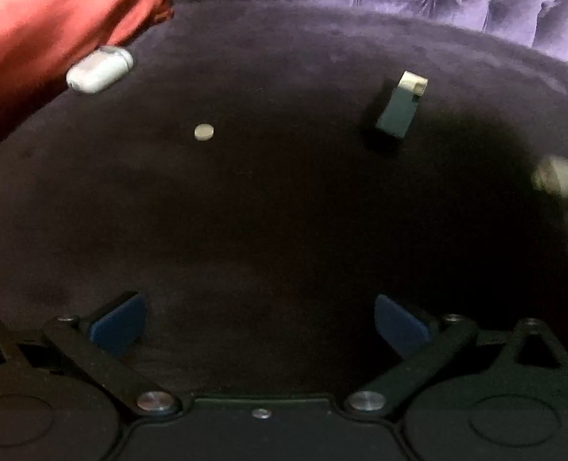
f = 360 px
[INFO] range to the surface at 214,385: 5.3 in.
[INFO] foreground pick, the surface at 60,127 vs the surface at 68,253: The surface at 68,253.
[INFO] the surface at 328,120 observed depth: 8.9 in.
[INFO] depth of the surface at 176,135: 8.3 in.
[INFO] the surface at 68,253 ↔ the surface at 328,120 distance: 6.9 in.
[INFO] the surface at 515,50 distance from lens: 13.7 in.
